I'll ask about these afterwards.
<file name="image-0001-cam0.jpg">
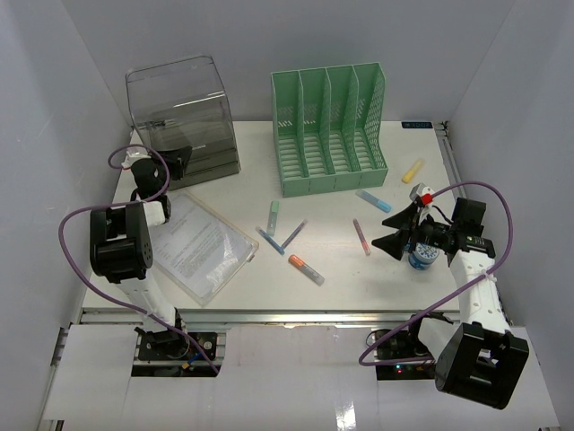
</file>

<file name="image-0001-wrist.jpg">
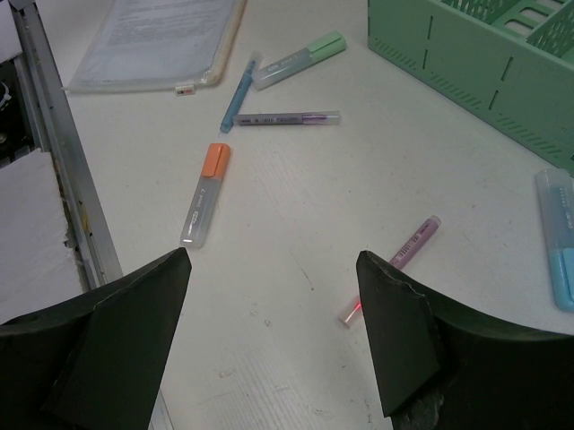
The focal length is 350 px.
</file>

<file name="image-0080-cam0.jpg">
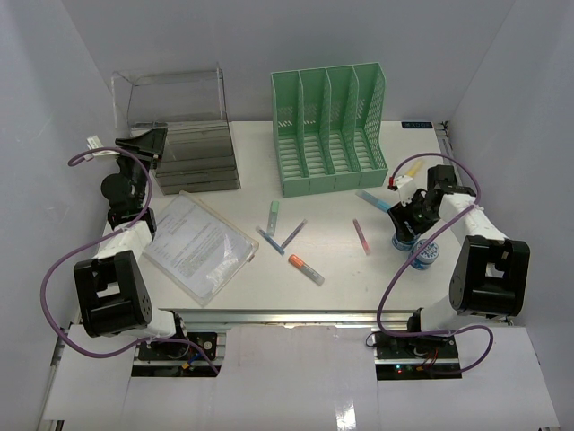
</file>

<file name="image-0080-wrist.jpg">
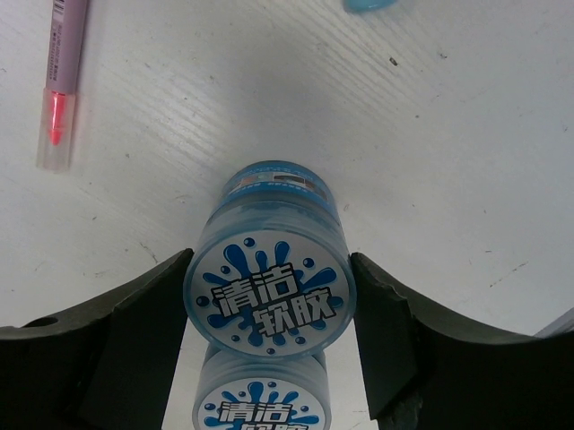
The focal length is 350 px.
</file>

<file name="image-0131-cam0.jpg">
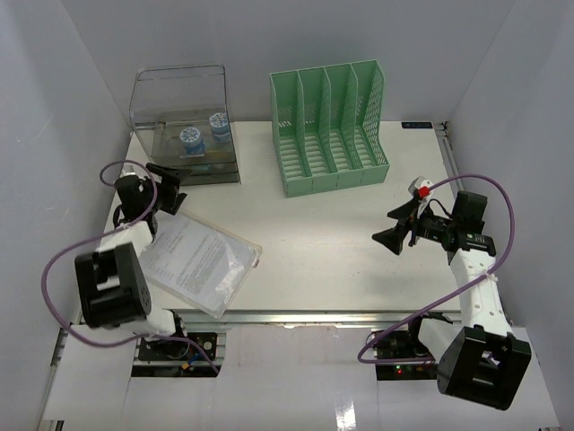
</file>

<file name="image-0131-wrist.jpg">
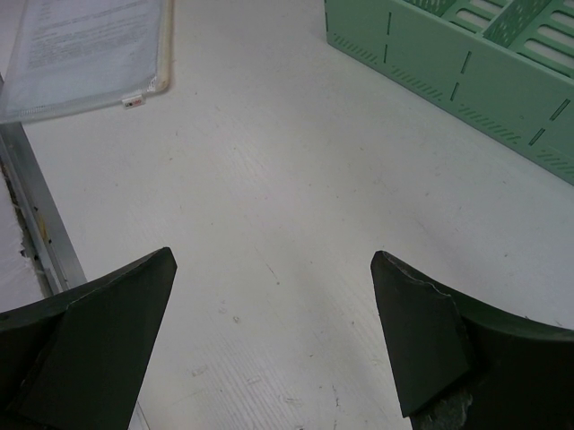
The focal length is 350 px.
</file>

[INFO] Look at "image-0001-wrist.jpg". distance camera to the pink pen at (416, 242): 29 cm
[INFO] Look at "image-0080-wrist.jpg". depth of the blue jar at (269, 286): 13 cm
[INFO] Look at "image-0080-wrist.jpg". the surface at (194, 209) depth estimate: 19 cm
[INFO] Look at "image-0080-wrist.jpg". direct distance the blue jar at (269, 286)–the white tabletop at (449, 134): 12 cm
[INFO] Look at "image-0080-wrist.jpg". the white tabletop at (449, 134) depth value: 17 cm
